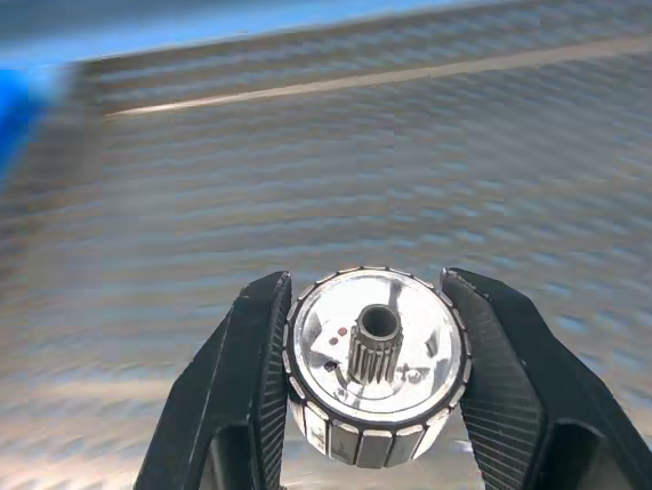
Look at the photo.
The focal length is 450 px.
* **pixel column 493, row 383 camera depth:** 0.075 m
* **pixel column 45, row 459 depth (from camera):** 0.188 m
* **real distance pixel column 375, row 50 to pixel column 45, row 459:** 0.316 m
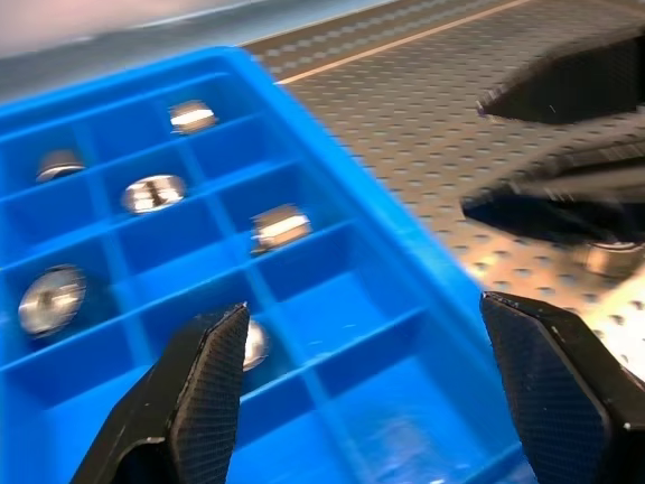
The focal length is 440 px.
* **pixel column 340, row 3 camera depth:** 0.535 m
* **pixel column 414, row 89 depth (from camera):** 0.403 m
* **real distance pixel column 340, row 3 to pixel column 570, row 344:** 0.555 m
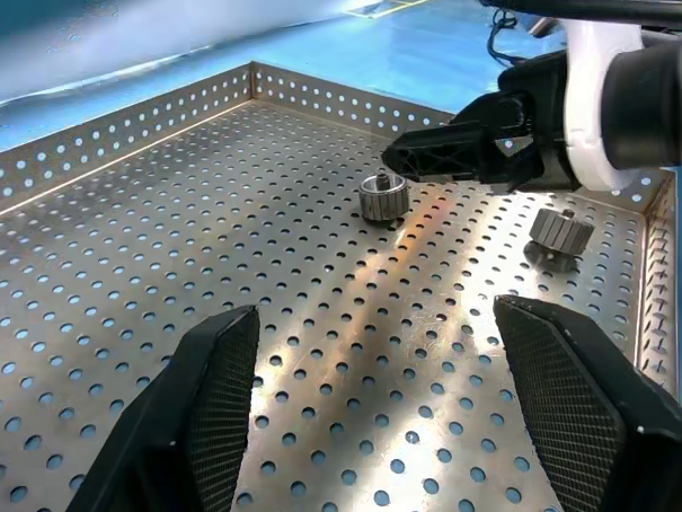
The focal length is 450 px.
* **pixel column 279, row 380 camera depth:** 0.224 m
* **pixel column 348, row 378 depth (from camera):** 0.229 m
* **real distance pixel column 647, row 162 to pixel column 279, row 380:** 0.187 m
